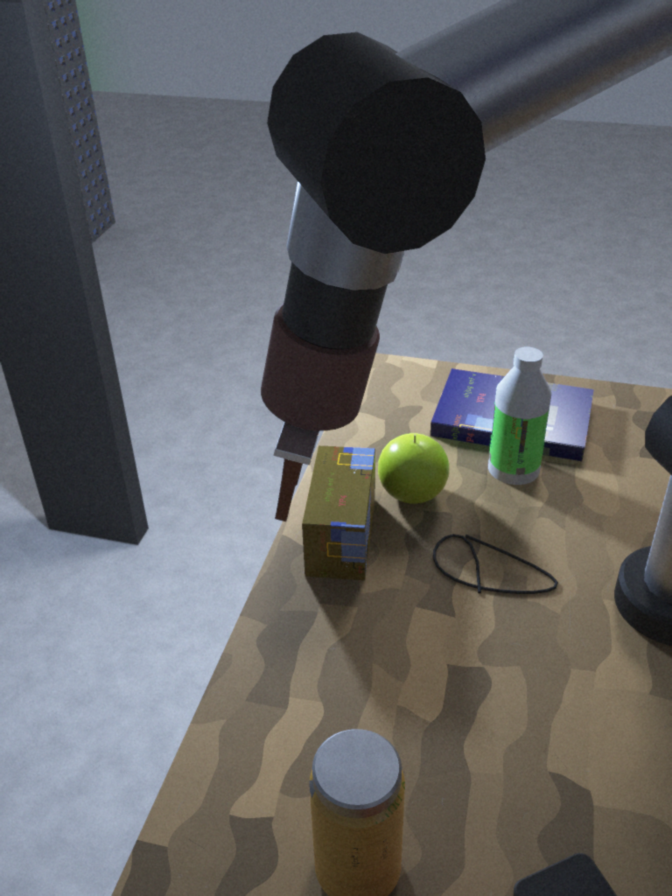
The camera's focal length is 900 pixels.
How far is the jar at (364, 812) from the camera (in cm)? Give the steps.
Real size ~ 6.3 cm
Endpoints: (311, 812), (403, 812)
Size in the image = 403 - 311 = 92 px
Distance from the camera = focal length * real size / size in the image = 900 * 6.3 / 92 = 61.6 cm
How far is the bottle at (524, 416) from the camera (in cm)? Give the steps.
Real size ~ 5.8 cm
Endpoints: (495, 412), (547, 419)
Size in the image = sqrt((547 - 495)**2 + (419 - 412)**2) = 52 px
Distance from the camera = focal length * real size / size in the image = 900 * 5.8 / 52 = 100.4 cm
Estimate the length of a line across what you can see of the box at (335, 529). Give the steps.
Real size ~ 14.6 cm
Endpoints: (330, 577), (346, 447)
Size in the image = sqrt((346 - 330)**2 + (577 - 447)**2) = 131 px
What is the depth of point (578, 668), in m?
0.835
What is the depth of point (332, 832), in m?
0.606
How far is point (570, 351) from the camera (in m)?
3.052
